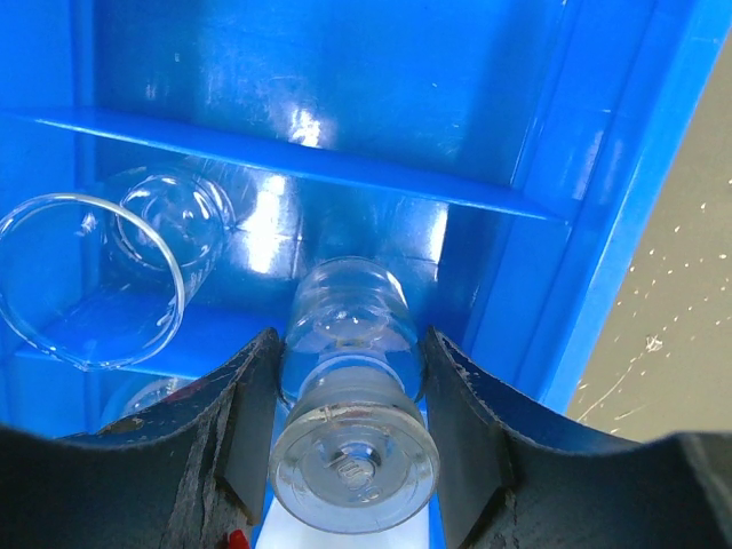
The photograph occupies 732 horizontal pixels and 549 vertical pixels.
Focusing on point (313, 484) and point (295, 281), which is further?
point (295, 281)

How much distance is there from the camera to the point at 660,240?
21.9cm

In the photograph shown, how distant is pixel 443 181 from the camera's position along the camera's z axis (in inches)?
6.98

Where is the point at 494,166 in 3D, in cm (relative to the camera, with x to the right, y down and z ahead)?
(5.7, -4.9, 19.7)

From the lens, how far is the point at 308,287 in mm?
165

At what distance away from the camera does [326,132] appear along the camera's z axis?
0.190 meters

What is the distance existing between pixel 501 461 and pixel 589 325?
84 millimetres

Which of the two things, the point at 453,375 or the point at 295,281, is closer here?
the point at 453,375

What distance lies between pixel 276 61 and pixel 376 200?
0.070 m

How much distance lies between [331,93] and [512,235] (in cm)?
9.6

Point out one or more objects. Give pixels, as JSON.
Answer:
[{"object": "small clear glass flask", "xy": [351, 439]}, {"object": "clear beaker", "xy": [84, 280]}]

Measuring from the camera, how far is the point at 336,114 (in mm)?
188

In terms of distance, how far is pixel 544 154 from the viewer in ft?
0.567

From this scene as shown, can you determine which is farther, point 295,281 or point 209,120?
point 295,281

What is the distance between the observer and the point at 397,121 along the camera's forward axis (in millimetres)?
189

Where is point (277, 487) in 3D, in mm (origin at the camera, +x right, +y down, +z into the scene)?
(-20, 48, 102)

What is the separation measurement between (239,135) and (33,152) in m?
0.071

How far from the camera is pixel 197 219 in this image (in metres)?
0.199
